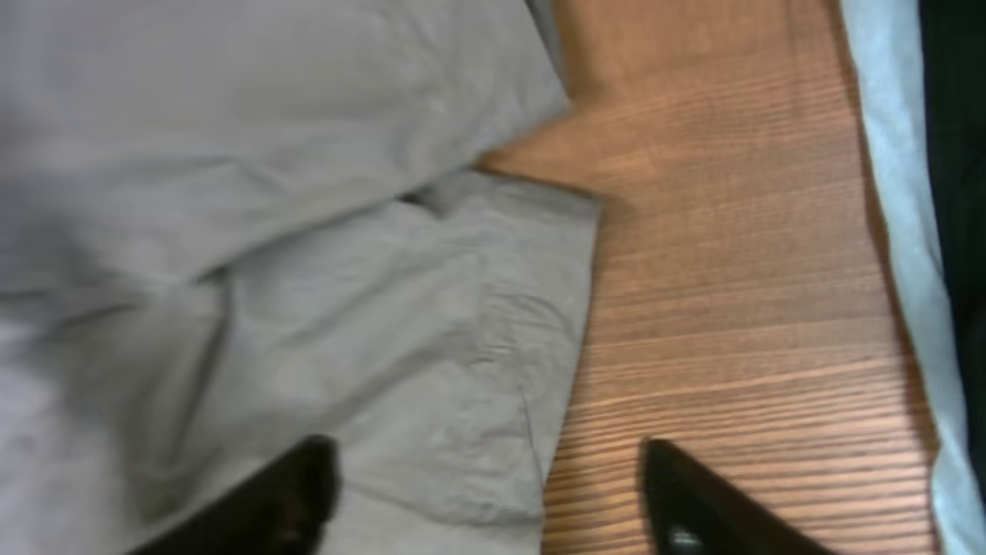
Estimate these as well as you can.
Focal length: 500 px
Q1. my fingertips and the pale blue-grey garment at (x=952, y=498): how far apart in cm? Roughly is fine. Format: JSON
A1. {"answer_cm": 29}

